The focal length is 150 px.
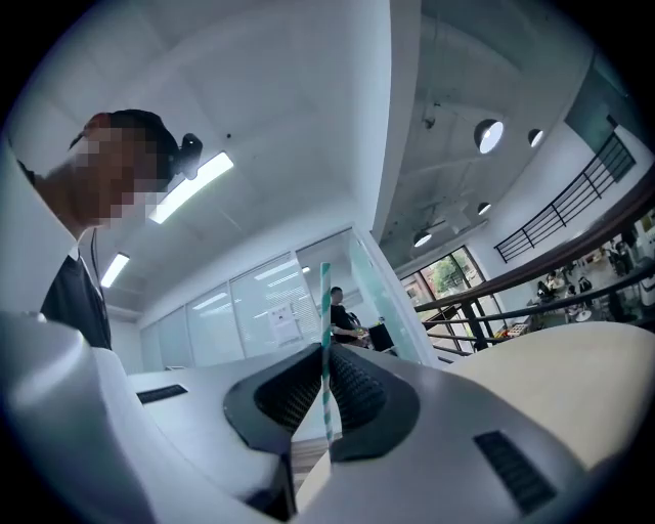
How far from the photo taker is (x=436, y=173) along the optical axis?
3244mm

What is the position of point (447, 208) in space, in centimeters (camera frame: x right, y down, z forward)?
(341.2, -162.2, 367.4)

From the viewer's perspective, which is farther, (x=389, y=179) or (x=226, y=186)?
(x=226, y=186)

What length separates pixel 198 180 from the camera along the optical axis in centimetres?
115.4

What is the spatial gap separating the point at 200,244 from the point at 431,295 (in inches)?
268.47

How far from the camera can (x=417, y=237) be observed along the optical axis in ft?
11.817

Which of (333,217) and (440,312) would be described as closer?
(333,217)

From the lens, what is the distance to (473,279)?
4850 mm

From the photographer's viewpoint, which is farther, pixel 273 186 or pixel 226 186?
pixel 273 186

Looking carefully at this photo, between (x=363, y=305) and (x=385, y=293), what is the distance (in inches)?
107.86

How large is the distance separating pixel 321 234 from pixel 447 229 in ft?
14.335

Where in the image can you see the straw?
(325, 329)

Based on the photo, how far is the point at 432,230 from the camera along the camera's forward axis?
386.3 cm

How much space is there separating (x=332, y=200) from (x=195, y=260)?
2655mm

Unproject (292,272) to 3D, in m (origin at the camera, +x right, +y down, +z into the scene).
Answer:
(-0.489, 0.110, 2.005)

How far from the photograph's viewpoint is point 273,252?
7.007 ft

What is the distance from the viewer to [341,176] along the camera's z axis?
7.406ft

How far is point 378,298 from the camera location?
221.6cm
